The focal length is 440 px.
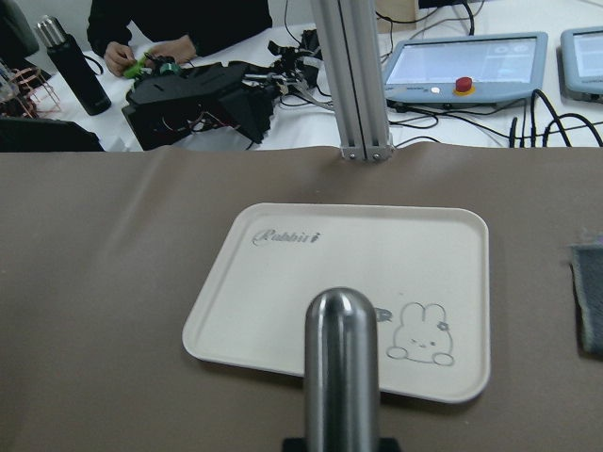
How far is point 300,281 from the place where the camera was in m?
0.495

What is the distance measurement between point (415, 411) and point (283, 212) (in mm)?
297

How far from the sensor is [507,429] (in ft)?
1.136

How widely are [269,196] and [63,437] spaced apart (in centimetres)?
36.4

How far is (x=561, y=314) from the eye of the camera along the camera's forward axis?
1.311 feet

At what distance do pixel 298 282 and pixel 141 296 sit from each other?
20.0cm

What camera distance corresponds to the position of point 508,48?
2.853 ft

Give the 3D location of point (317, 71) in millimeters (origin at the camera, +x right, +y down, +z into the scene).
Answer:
(31, -334, 947)

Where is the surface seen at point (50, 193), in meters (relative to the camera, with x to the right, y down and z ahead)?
(-0.437, -0.054, 0.755)

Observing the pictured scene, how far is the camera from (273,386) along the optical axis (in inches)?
16.45

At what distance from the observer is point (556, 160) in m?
0.527

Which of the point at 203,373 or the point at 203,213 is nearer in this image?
the point at 203,373

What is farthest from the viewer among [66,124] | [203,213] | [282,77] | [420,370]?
[282,77]

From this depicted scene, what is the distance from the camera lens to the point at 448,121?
31.44 inches

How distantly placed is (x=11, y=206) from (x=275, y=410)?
0.631 metres

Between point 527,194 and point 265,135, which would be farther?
point 265,135

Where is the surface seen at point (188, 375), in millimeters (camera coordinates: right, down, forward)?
(-117, 155, 448)

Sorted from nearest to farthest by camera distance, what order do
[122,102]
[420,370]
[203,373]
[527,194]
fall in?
[420,370]
[203,373]
[527,194]
[122,102]

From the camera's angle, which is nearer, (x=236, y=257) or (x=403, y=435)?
(x=403, y=435)

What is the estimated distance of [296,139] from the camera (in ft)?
2.901

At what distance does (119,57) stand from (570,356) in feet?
4.507

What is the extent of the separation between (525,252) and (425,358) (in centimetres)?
15.9

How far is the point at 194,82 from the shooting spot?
874 mm
